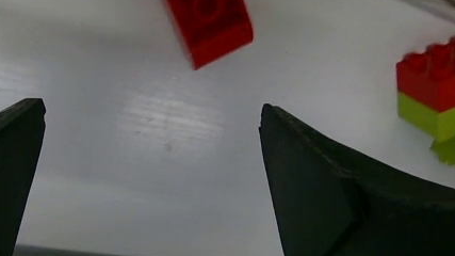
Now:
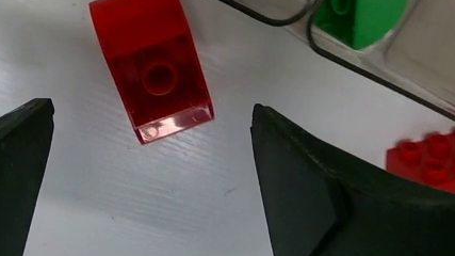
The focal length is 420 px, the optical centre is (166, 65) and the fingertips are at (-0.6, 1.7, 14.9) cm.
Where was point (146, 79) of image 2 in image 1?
[196, 8]
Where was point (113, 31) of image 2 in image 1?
out of view
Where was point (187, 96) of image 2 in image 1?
[230, 20]
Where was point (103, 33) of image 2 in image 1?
out of view
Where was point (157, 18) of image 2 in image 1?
out of view
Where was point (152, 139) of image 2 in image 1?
[204, 63]
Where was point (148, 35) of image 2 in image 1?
out of view
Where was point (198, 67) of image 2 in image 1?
out of view
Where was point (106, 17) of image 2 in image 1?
out of view
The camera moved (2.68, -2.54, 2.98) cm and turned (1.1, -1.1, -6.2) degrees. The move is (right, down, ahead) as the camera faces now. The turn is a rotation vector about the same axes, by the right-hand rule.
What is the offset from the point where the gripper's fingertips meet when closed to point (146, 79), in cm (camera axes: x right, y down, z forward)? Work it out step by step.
In image 1: (196, 8)
Lens distortion: small
Corrected for the turn = (196, 8) rotated by (-1.1, 1.1, 6.2) degrees = (210, 20)
Disparity in x = 210 − 146 = 64 px
Pixels from centre = 210 − 166 = 44 px
Depth = (focal length × move right − pixels from centre × move ahead) ÷ disparity = (420 × 2.68 − 44 × 2.98) ÷ 64 = (1125.6 − 131.12) ÷ 64 = 994.48 ÷ 64 = 15.5 cm
Right of the camera = (x − centre x) × depth ÷ focal length = (146 − 166) × 15.5 ÷ 420 = -0.7 cm
Down from the camera = (y − centre y) × depth ÷ focal length = (79 − 65) × 15.5 ÷ 420 = 0.5 cm
From the fingertips = (right, down, depth) − fingertips = (-0.7, 0.5, 15.5) − (-0.6, 1.7, 14.9) = (-0.1, -1.2, 0.6) cm
Would closing now pinch that exact spot? maybe
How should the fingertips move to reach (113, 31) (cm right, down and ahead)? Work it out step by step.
In image 1: out of view, so can't triangulate
Estimated depth ≈ 14.7 cm
Right of the camera = (x − centre x) × depth ÷ focal length = (113 − 166) × 14.7 ÷ 420 = -1.9 cm
Down from the camera = (y − centre y) × depth ÷ focal length = (31 − 65) × 14.7 ÷ 420 = -1.2 cm
From the fingertips = (right, down, depth) − fingertips = (-1.9, -1.2, 14.7) − (-0.6, 1.7, 14.9) = (-1.3, -2.9, -0.2) cm
Would closing now pinch that exact spot? no
